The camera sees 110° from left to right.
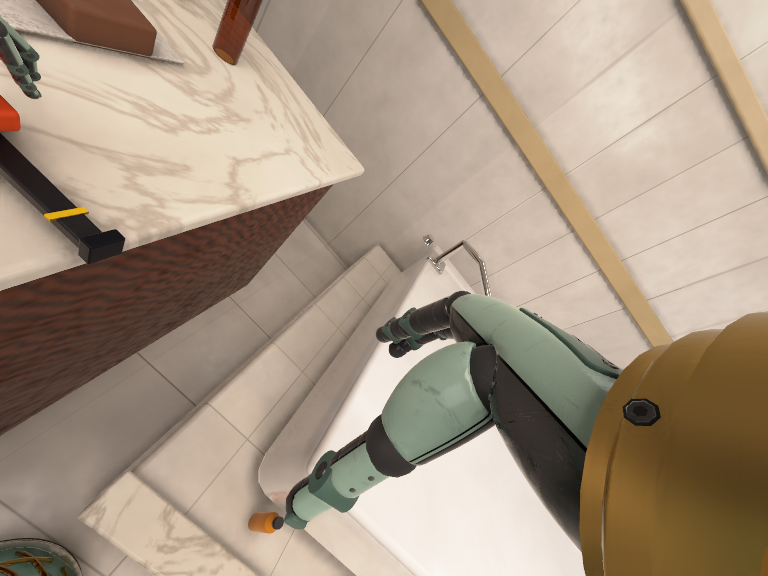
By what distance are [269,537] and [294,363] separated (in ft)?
1.73

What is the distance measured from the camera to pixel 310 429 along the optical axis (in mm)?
736

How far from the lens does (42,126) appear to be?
0.36 m

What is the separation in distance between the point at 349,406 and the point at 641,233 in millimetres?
1759

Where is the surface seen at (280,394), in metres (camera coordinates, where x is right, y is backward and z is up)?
(-0.386, -1.011, -0.397)

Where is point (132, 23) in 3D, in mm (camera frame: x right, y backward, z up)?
(-440, -474, 463)

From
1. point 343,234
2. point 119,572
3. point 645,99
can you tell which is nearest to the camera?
point 119,572

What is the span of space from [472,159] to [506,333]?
173.9cm

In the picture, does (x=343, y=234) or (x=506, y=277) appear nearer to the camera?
(x=506, y=277)

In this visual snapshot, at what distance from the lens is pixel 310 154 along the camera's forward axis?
2.594 feet

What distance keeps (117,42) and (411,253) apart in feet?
5.45

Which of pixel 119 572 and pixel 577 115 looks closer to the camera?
pixel 119 572

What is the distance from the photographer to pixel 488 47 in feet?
4.33

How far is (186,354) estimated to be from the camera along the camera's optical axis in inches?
46.78

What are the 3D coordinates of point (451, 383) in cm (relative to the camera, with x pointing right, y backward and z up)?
(1.8, -7.2, -2.6)

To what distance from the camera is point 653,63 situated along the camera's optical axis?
1.16m

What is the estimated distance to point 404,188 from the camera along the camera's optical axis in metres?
1.78

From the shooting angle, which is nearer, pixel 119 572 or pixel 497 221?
pixel 119 572

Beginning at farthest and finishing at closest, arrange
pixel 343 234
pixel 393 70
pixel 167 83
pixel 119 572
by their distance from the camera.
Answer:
pixel 343 234 → pixel 393 70 → pixel 119 572 → pixel 167 83

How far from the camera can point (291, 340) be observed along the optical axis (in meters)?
1.15

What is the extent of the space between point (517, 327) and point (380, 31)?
1933 mm

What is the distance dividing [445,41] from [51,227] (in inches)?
67.67

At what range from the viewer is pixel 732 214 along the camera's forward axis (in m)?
1.30
